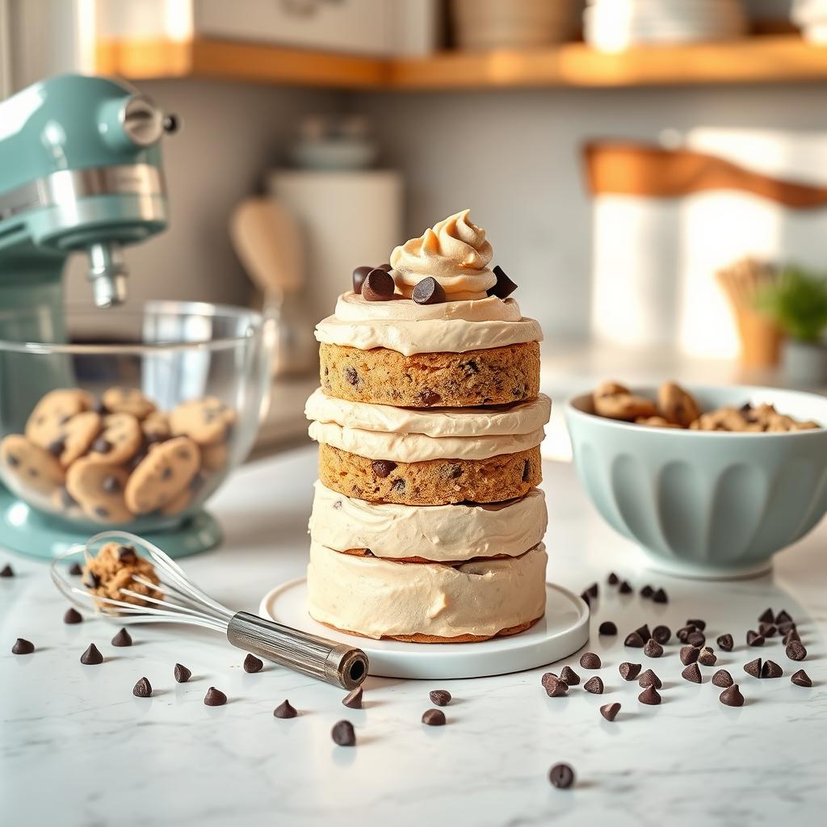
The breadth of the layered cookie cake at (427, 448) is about 108 millimeters.
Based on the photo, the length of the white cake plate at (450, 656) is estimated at 158 millimeters.
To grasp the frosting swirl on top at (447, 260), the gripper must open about 50 millimeters.
